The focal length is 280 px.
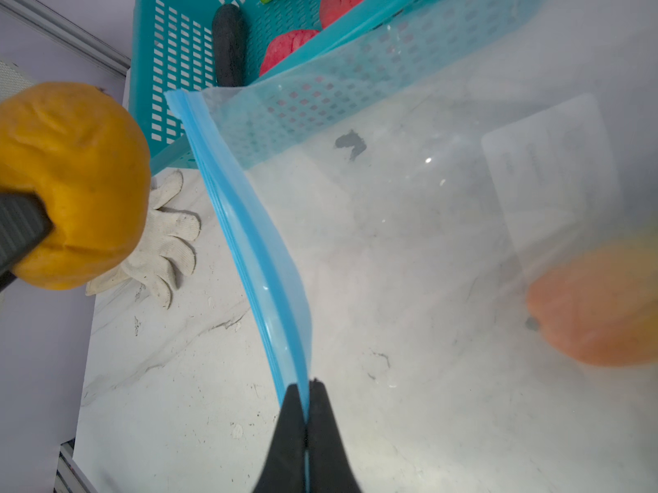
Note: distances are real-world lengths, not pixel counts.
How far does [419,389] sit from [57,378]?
2.130ft

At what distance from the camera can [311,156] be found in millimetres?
264

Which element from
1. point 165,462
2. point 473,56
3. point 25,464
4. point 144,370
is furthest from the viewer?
point 25,464

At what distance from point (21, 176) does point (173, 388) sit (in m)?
0.313

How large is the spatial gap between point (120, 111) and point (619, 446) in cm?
28.0

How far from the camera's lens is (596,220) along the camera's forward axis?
16.3cm

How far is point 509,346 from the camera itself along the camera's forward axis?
17.5cm

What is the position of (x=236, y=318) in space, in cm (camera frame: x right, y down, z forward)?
(-10.0, 7.2, 29.0)

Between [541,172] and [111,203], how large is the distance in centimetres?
23.0

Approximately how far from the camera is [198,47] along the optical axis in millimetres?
310

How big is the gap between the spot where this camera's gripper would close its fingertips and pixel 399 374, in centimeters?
12.8

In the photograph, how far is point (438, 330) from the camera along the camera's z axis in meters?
0.195

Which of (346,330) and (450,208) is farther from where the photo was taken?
(346,330)

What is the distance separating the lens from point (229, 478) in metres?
0.269

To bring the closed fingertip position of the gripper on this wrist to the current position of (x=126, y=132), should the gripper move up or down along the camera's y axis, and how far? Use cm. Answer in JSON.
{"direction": "up", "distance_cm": 9.6}

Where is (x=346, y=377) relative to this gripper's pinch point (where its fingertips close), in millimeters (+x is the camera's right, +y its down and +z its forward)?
(23, 48, 127)

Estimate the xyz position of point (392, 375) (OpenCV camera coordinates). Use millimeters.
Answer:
(44, 86, 206)

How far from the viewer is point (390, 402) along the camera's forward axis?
205 mm

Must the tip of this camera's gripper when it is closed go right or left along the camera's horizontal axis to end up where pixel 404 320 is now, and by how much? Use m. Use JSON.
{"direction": "right", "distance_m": 0.063}

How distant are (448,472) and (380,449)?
4.3 centimetres

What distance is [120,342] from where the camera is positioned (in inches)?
16.31

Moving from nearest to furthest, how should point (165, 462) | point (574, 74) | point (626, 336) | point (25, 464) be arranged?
point (626, 336), point (574, 74), point (165, 462), point (25, 464)

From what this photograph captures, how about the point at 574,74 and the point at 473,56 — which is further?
the point at 473,56

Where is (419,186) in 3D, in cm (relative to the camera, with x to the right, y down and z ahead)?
(6.6, -4.2, 21.1)

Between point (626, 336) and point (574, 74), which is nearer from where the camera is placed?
point (626, 336)

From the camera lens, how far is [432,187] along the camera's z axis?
20.6cm

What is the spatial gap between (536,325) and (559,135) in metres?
0.104
